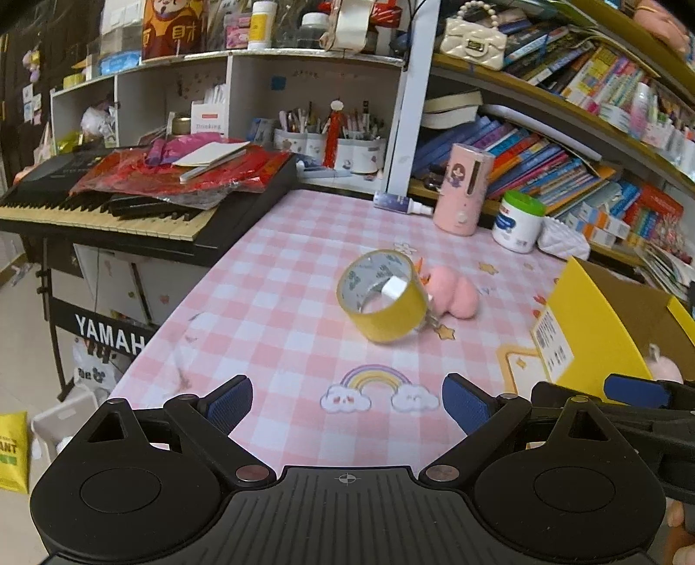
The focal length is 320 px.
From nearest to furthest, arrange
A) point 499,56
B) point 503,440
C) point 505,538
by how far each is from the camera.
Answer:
point 505,538 < point 503,440 < point 499,56

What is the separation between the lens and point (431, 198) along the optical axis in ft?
2.130

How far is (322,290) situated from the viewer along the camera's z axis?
1.256 feet

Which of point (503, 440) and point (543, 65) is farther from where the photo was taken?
point (543, 65)

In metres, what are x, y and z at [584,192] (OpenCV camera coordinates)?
(0.573, -0.262, 0.606)

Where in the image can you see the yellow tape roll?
(385, 300)

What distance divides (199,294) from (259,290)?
0.071 m

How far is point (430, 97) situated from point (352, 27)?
24.7 centimetres

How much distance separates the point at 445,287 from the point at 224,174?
1.351ft

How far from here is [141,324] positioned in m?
1.116

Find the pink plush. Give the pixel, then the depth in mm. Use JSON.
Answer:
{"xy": [454, 294], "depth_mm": 356}

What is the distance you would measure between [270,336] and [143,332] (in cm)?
65.1

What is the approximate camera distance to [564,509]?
0.041 meters

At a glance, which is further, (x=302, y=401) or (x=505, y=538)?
(x=302, y=401)

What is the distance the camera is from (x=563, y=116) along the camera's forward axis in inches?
21.37

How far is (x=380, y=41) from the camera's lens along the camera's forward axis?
532mm

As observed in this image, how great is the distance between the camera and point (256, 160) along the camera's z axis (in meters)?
0.568

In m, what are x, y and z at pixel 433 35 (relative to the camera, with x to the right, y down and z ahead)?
(0.153, -0.479, 0.428)

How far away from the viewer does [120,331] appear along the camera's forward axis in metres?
0.757
